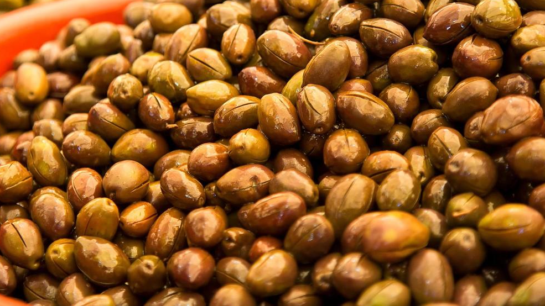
(1) Verify: width of the brown olive at (x=511, y=227) > 30 mm? Answer yes or no.
Solution: no
(2) The brown olive at (x=511, y=227), length end to end in mm? Use a full sentence.
Solution: The estimated length of the brown olive at (x=511, y=227) is 25 mm.
